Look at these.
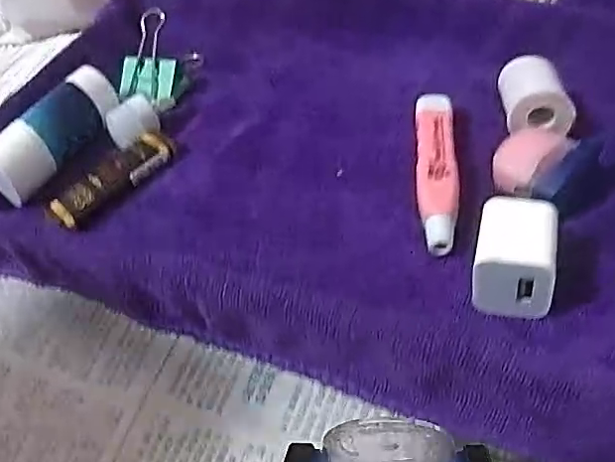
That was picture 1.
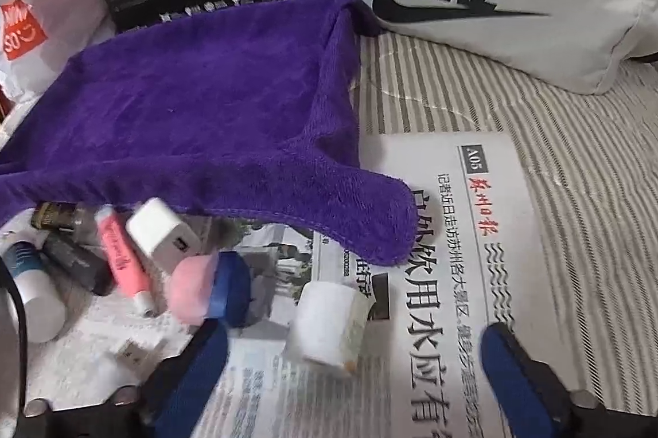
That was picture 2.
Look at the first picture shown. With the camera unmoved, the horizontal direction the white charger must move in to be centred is left.
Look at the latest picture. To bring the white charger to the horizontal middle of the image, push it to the right.
